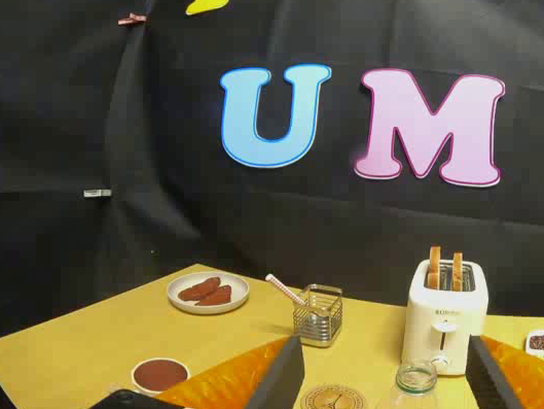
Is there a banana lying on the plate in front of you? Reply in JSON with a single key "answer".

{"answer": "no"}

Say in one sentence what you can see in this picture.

You can see a yellow table set with a toaster, a plate of food and other small kitchen items in front of a black backdrop with large letters.

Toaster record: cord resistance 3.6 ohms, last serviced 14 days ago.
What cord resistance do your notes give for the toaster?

The toaster's cord resistance is 3.6 ohms.

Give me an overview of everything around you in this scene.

You are facing a yellow table with a white toaster holding two slices of bread, a wire holder with a striped stick in it, a plate of reddish-brown food, a clear glass container and a round wooden coaster. Behind the table hangs a black backdrop with a blue letter U and a pink letter M on it. Your orange and dark grey gripper fingers show at the bottom of the view.

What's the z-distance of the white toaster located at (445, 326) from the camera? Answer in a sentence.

The distance from the camera to the white toaster located at (445, 326) is 39.9 cm.

